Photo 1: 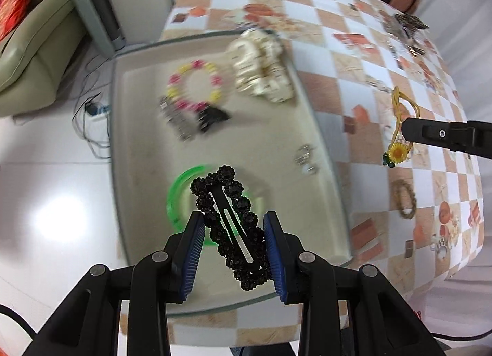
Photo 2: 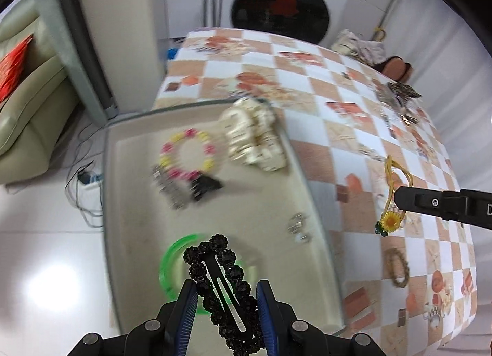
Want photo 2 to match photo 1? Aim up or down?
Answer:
Down
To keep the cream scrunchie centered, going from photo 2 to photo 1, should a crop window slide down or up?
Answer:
Up
